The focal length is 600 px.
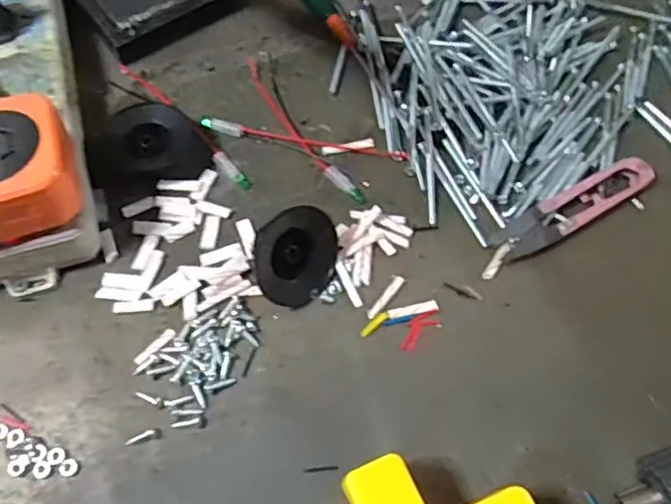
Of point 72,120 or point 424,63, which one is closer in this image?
point 72,120

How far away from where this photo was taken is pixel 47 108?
0.899 feet

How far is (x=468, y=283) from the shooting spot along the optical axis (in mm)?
311

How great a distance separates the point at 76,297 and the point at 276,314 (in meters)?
0.102

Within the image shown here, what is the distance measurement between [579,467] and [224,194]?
218 millimetres

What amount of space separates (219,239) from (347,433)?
0.118m

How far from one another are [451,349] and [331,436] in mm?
71

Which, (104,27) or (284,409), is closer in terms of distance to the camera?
(284,409)

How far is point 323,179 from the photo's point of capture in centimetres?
33.8

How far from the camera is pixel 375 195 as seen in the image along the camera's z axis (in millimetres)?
337

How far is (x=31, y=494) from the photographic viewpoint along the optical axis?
254 mm

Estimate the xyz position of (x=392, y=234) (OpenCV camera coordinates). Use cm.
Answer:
(3.0, -0.9, 32.1)

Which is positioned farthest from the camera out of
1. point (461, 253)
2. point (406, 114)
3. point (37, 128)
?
point (406, 114)

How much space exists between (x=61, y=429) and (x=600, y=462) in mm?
239

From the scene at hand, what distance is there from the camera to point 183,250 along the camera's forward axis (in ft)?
1.023

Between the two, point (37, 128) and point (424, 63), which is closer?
point (37, 128)

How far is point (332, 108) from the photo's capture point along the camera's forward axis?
365 millimetres

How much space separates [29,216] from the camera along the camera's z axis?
263 millimetres

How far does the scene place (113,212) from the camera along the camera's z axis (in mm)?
322

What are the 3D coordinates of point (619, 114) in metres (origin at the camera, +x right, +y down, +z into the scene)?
(0.165, -0.080, 0.364)

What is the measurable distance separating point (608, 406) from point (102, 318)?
24.2 cm

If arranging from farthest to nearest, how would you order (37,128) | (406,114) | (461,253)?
1. (406,114)
2. (461,253)
3. (37,128)

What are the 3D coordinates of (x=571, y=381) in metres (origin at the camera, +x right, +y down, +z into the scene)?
(0.109, 0.060, 0.289)
